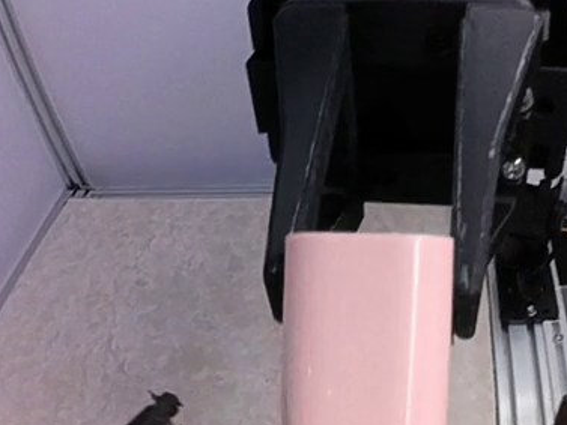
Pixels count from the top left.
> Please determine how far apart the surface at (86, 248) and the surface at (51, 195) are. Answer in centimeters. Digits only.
19.1
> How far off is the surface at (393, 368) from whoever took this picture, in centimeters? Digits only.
8.5
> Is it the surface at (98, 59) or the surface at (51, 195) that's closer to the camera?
surface at (98, 59)
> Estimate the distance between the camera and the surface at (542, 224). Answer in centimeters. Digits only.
53.5
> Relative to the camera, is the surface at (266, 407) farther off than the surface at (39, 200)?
No
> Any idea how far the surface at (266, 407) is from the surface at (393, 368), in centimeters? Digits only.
51.0
